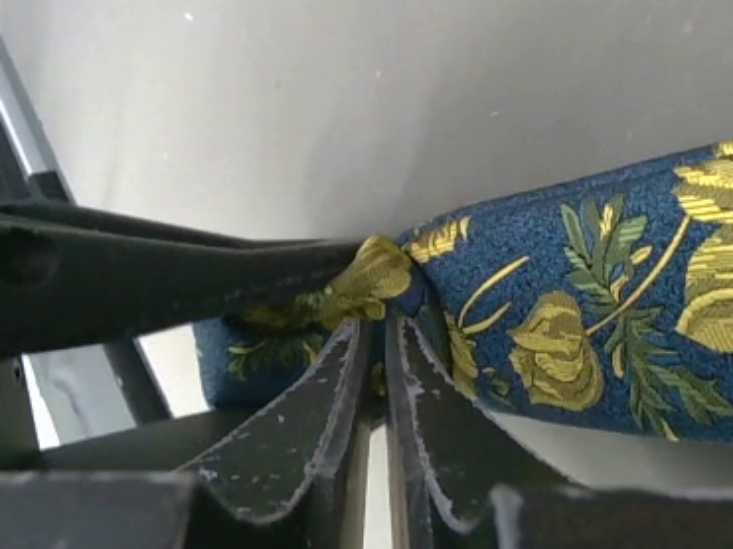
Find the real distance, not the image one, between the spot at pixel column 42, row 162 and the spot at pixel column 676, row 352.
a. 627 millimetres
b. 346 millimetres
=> b.
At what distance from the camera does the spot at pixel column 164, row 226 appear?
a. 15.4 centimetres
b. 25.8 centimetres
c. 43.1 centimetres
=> a.
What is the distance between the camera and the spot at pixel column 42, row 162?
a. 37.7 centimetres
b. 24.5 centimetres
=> a.
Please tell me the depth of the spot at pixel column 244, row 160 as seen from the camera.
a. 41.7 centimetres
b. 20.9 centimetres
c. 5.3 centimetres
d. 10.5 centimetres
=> b.
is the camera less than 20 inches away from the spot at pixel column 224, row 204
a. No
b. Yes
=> b.
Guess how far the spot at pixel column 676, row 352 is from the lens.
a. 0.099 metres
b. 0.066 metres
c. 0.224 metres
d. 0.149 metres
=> a.
